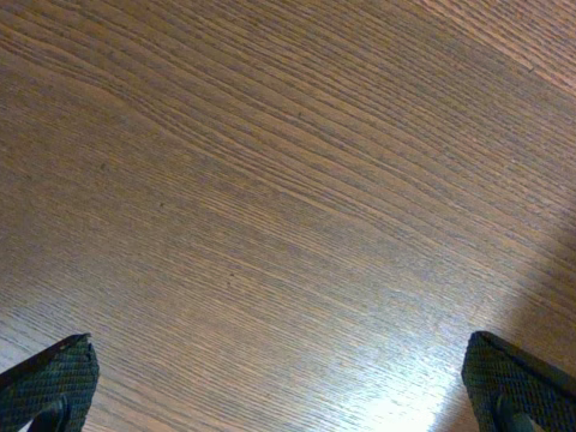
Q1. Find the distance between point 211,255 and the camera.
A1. It's roughly 8 in from the lens.

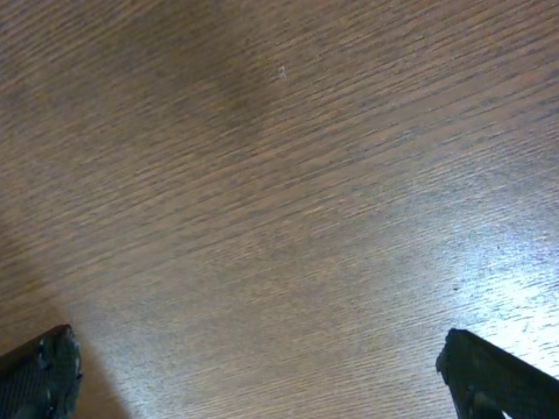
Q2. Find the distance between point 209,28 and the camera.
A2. It's roughly 6 in from the lens.

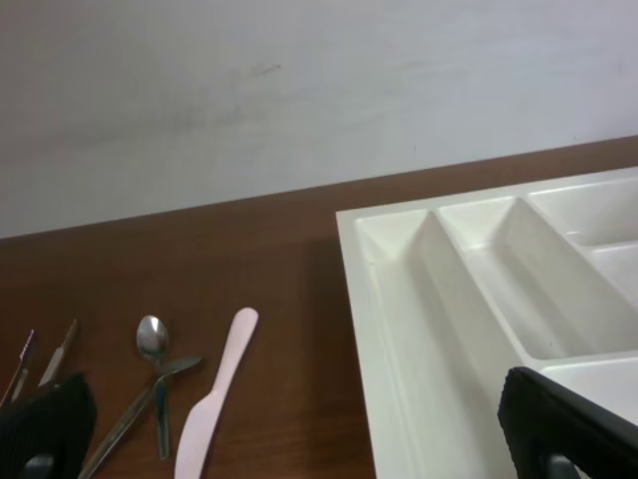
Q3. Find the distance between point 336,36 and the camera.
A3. It's roughly 21 in from the lens.

